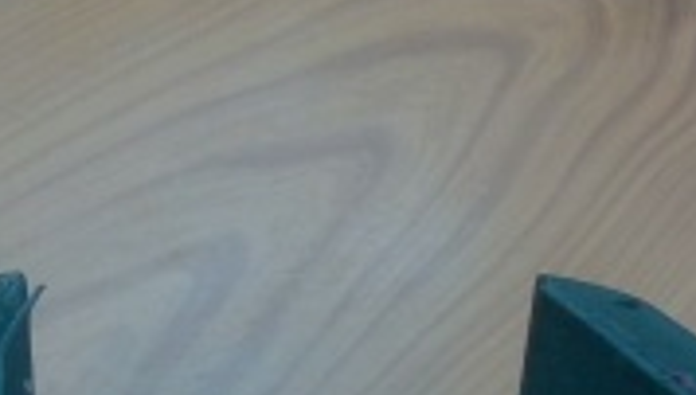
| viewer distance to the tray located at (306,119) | 22.0 centimeters |
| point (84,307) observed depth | 17.4 centimeters |
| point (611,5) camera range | 26.8 centimeters |
